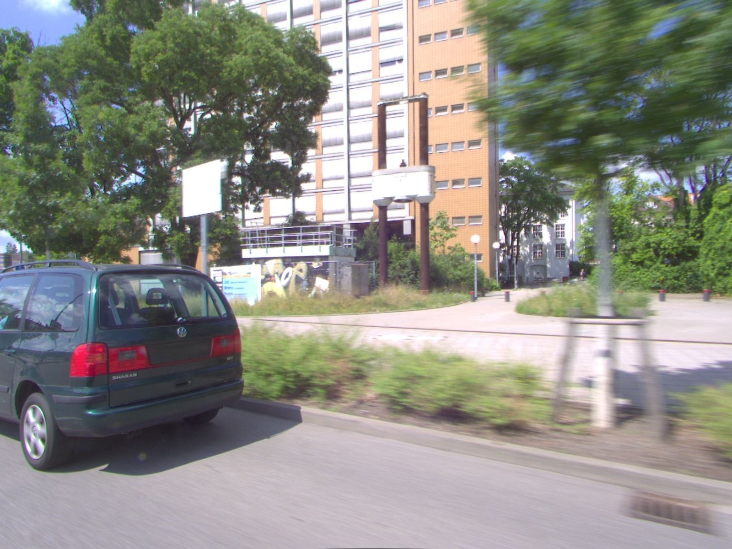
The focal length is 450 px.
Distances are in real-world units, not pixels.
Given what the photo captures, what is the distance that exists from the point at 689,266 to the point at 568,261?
51.5m

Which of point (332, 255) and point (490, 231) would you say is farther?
point (490, 231)

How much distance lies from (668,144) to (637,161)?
0.33 metres

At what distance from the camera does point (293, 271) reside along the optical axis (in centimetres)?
2037

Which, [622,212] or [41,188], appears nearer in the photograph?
[41,188]

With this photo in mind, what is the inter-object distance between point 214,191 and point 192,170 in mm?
739

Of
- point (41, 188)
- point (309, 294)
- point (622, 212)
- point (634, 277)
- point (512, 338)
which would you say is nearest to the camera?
point (512, 338)

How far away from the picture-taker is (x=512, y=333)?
10879 mm

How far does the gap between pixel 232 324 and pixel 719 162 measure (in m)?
4.30

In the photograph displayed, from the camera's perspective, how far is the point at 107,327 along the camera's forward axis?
341cm

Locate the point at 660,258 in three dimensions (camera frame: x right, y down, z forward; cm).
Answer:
(2026, -103, 3060)

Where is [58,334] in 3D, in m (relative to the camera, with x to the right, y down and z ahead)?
(-2.51, 0.47, 3.70)

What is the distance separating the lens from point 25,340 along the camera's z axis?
3.93 m

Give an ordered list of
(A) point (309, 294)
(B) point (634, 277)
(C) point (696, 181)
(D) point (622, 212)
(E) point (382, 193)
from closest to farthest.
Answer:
1. (C) point (696, 181)
2. (A) point (309, 294)
3. (E) point (382, 193)
4. (B) point (634, 277)
5. (D) point (622, 212)

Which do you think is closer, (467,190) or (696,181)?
(696,181)

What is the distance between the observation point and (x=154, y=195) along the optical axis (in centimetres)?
2425

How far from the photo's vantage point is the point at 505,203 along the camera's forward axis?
231 feet

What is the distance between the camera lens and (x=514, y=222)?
6434 cm

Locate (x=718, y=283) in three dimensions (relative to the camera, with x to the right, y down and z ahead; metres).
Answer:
(17.65, 0.43, 22.24)

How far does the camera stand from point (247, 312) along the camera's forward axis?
4.48 m

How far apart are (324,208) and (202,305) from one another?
45911 mm

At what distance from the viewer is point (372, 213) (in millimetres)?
48517

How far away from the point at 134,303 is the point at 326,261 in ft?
52.9
